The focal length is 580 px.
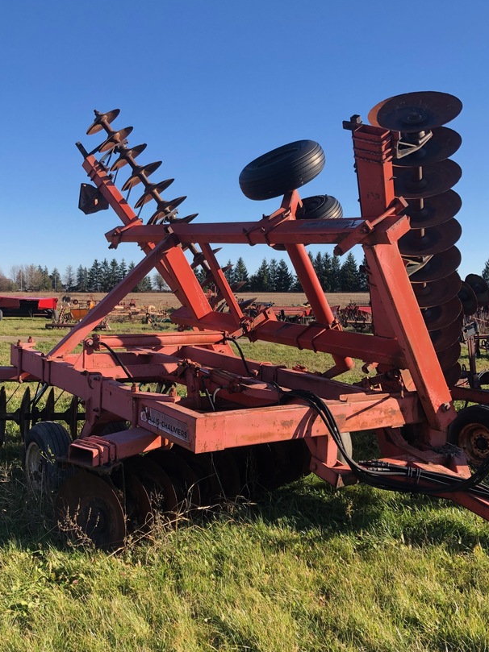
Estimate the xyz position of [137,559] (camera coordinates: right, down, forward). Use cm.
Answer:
(-65, 143, 350)

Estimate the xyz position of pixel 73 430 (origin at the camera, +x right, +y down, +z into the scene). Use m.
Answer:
(-1.85, 1.14, 6.21)

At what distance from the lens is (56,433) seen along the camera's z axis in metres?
4.71

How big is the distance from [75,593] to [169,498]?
101cm

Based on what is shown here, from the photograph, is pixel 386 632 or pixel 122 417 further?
pixel 122 417

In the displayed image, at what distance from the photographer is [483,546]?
3.78 meters

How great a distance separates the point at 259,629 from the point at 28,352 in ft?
13.3

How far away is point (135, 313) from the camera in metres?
34.4

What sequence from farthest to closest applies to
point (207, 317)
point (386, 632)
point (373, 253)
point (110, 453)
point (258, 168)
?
point (207, 317) → point (258, 168) → point (373, 253) → point (110, 453) → point (386, 632)

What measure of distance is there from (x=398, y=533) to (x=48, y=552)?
231 cm

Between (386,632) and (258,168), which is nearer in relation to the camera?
(386,632)

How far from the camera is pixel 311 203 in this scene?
19.3 feet

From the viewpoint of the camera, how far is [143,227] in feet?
21.0

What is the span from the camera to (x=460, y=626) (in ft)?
9.13

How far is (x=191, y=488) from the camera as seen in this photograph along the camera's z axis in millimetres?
4137

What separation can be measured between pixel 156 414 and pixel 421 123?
3.30 meters

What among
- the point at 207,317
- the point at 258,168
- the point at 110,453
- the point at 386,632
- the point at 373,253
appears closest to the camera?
the point at 386,632

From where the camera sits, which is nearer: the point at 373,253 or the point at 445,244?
the point at 373,253

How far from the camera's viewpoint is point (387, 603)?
3.03 meters

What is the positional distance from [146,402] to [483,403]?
13.3 ft

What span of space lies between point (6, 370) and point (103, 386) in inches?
92.7

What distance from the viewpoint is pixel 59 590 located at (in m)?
3.05

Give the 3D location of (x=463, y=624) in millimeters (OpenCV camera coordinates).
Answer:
(1044, 1426, 2800)
